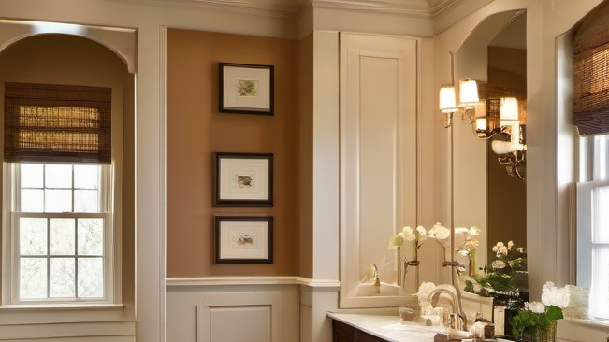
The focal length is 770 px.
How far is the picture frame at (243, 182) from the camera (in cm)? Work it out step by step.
Edges: (214, 179), (273, 179)
Physical size ≈ 32.0 cm
Size in pixels = 273 − 214 = 59 px
Distance = focal length × physical size ÷ size in pixels = 770 × 32.0 ÷ 59 = 417.6 cm
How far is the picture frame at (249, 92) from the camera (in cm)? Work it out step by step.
Edges: (218, 88), (274, 88)
Physical size ≈ 30.7 cm
Size in pixels = 274 − 218 = 56 px
Distance = focal length × physical size ÷ size in pixels = 770 × 30.7 ÷ 56 = 422.1 cm
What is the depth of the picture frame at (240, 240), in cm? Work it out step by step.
Edges: (214, 240), (273, 240)
Physical size ≈ 32.1 cm
Size in pixels = 273 − 214 = 59 px
Distance = focal length × physical size ÷ size in pixels = 770 × 32.1 ÷ 59 = 418.9 cm
